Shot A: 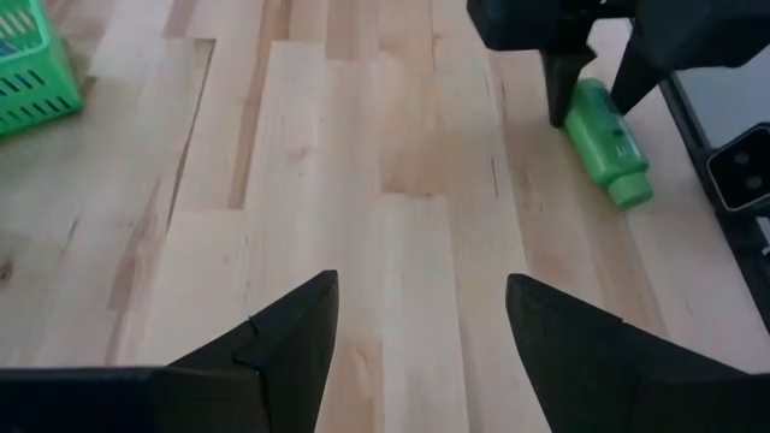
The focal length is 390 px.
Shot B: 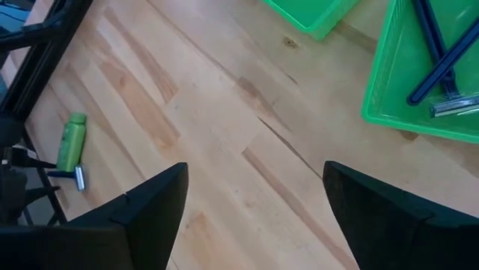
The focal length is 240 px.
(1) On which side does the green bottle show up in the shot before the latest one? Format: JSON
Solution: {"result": "right"}
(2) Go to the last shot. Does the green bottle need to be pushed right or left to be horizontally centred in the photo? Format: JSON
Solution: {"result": "right"}
